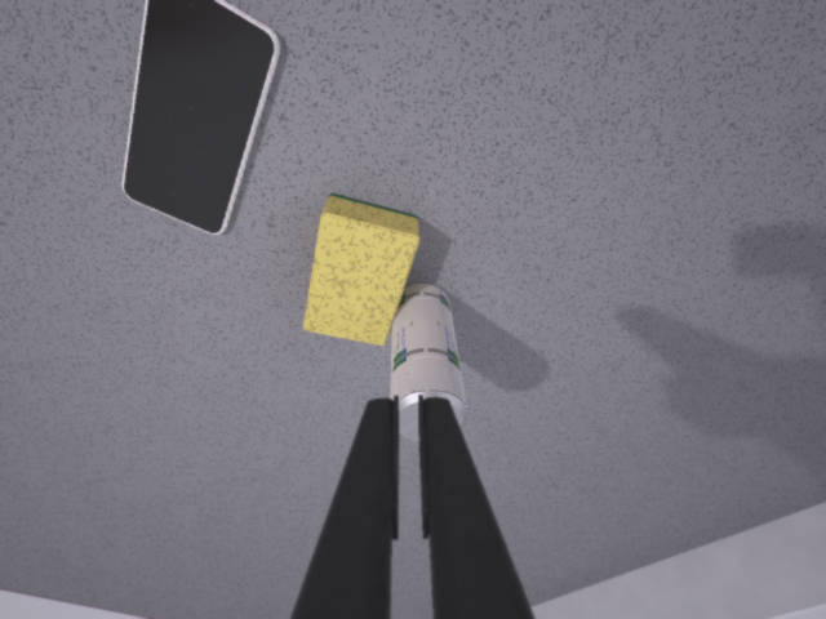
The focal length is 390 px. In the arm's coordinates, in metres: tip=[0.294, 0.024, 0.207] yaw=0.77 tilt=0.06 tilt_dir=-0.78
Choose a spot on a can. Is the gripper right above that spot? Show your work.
Can: pixel (425, 356)
Going straight down, the gripper lands at: (403, 160)
Gap right in the picture: about 0.012 m
Gap up in the picture: about -0.107 m
Picture right, in the arm's axes = (cos(yaw), sin(yaw)) = (cos(0.77), sin(0.77)) = (0.718, 0.696)
Picture up, in the arm's axes = (-sin(yaw), cos(yaw)) = (-0.696, 0.718)
Move = gap right * picture right + gap up * picture up = 0.012 * (0.718, 0.696) + (-0.107) * (-0.696, 0.718) = (0.083, -0.068) m
New position = tip + move = (0.294, 0.024) + (0.083, -0.068) = (0.377, -0.044) m
Distance to move = sqrt(0.083^2 + (-0.068)^2) = 0.107 m
Lined up (within 0.02 m)? 0.107 >= 0.02, so no
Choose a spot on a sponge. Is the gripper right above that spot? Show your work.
Sponge: pixel (359, 268)
Going straight down, the gripper lands at: (403, 160)
Gap right in the picture: about -0.036 m
Gap up in the picture: about -0.068 m
Picture right, in the arm's axes = (cos(yaw), sin(yaw)) = (cos(0.77), sin(0.77)) = (0.718, 0.696)
Picture up, in the arm's axes = (-sin(yaw), cos(yaw)) = (-0.696, 0.718)
Move = gap right * picture right + gap up * picture up = -0.036 * (0.718, 0.696) + (-0.068) * (-0.696, 0.718) = (0.021, -0.074) m
New position = tip + move = (0.294, 0.024) + (0.021, -0.074) = (0.315, -0.050) m
Distance to move = sqrt(0.021^2 + (-0.074)^2) = 0.077 m
Lined up (within 0.02 m)? 0.077 >= 0.02, so no
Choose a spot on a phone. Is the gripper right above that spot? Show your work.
Phone: pixel (196, 107)
Going straight down, the gripper lands at: (403, 160)
Gap right in the picture: about -0.136 m
Gap up in the picture: about 0.037 m
Picture right, in the arm's axes = (cos(yaw), sin(yaw)) = (cos(0.77), sin(0.77)) = (0.718, 0.696)
Picture up, in the arm's axes = (-sin(yaw), cos(yaw)) = (-0.696, 0.718)
Move = gap right * picture right + gap up * picture up = -0.136 * (0.718, 0.696) + 0.037 * (-0.696, 0.718) = (-0.123, -0.068) m
New position = tip + move = (0.294, 0.024) + (-0.123, -0.068) = (0.171, -0.044) m
Distance to move = sqrt((-0.123)^2 + (-0.068)^2) = 0.141 m
Lined up (within 0.02 m)? 0.141 >= 0.02, so no
